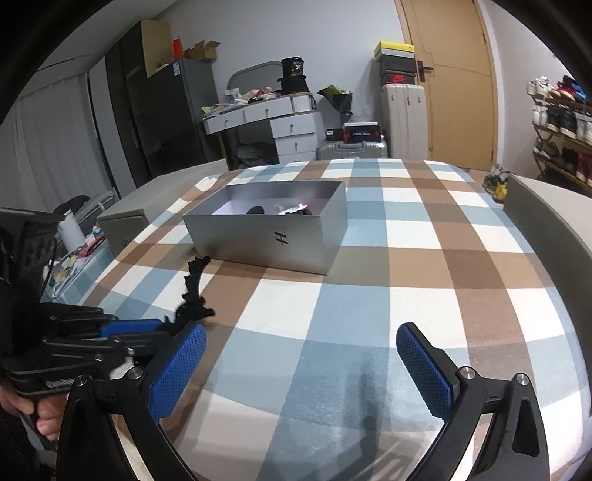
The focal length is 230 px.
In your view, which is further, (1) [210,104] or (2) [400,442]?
(1) [210,104]

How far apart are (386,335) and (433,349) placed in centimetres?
8.2

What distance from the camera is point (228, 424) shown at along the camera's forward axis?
0.380 ft

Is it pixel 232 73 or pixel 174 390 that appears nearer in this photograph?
pixel 174 390

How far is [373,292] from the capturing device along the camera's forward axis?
0.19 m

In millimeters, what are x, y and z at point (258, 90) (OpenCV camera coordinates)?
(-368, -1375, 1484)

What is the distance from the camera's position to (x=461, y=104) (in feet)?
4.38

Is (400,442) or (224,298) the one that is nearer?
(400,442)

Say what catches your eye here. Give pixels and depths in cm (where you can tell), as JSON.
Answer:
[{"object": "white dresser", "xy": [289, 130], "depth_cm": 153.0}, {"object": "silver open box", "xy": [274, 237], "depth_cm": 21.6}, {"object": "necklace", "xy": [192, 292]}, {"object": "checked tablecloth", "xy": [407, 259], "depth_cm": 22.0}]

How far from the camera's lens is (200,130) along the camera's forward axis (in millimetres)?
1650

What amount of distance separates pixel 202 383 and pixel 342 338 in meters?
0.11

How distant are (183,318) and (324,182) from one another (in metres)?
0.21

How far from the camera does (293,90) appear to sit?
1.38 metres

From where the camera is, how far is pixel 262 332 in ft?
0.58

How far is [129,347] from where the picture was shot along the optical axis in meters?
0.12

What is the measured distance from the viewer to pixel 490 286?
0.540ft

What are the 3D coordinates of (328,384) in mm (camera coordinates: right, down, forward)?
(17, 85, 134)

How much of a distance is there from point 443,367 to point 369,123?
4.853 feet
